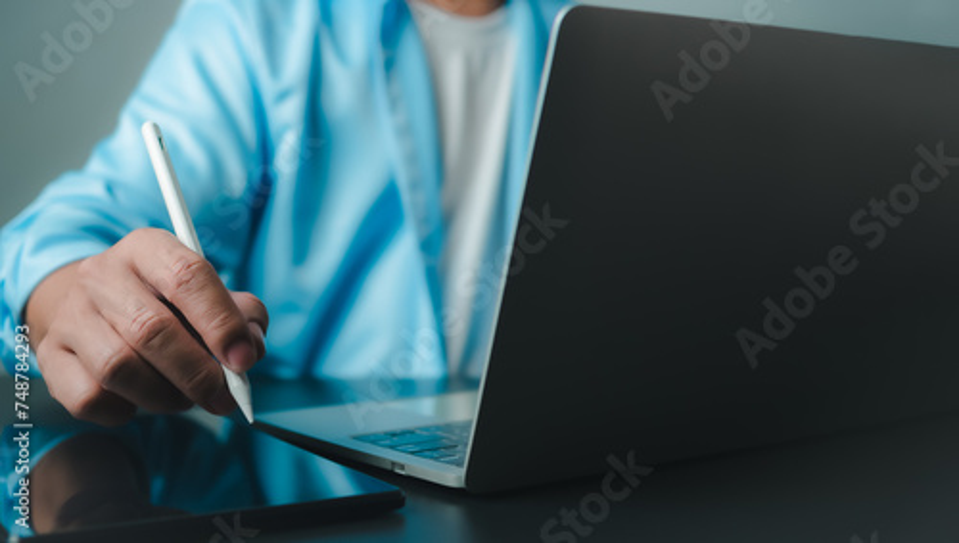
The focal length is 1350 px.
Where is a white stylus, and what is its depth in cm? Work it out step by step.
Position in the image: (190, 240)
Edge pixels: (148, 121), (252, 421)
Size in the image = √((252 - 148)² + (421 - 121)²) = 318 px
Real size ≈ 15.5 cm
Depth = focal length × real size / size in the image = 1350 × 15.5 / 318 = 65.8 cm
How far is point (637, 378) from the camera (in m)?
0.568
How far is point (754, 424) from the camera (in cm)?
63.9
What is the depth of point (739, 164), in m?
0.553
